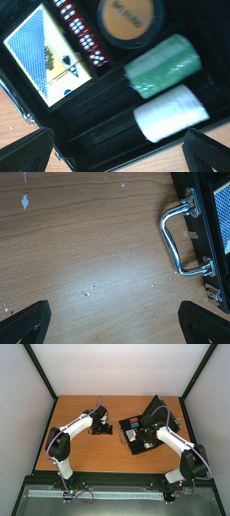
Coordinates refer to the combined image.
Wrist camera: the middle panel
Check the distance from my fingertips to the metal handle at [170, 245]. roughly 12.8 cm
